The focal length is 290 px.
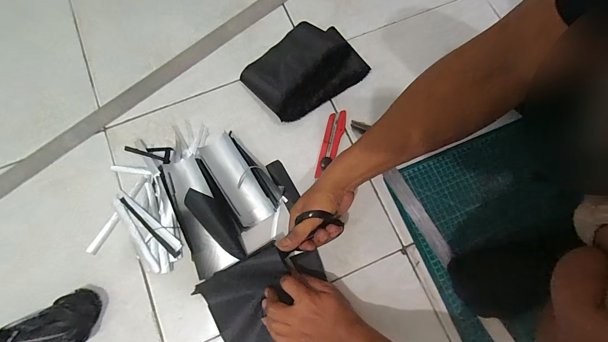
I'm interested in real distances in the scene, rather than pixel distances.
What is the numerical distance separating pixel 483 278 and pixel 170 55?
26.67 inches

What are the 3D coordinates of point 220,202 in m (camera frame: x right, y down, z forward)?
(-0.132, 0.051, 0.469)

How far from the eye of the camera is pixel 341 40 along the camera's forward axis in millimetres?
542

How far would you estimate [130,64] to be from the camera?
561 millimetres

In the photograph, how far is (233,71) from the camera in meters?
0.56

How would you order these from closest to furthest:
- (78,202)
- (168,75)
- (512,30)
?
(512,30) < (78,202) < (168,75)

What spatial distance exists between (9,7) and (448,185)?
934 mm

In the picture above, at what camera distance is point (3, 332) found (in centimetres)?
42.0

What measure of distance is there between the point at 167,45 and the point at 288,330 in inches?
21.60

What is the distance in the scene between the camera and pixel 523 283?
0.45 meters

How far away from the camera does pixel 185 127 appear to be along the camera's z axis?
527 mm

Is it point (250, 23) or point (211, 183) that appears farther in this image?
point (250, 23)

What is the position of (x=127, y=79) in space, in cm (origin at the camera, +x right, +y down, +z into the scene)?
(-33.2, -17.2, 55.4)

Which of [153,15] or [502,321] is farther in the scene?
[153,15]

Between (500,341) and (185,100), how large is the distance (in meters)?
0.65

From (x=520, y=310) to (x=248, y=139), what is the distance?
512 millimetres

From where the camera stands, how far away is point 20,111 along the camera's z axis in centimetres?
53.0

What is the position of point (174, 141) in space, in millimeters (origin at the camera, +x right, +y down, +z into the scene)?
(-227, -51, 517)

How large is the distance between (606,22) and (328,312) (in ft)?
1.32

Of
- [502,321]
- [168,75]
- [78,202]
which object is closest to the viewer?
[502,321]

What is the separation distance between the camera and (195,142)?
1.704 feet

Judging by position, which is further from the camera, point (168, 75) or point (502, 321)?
point (168, 75)

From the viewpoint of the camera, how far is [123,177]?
0.50 m
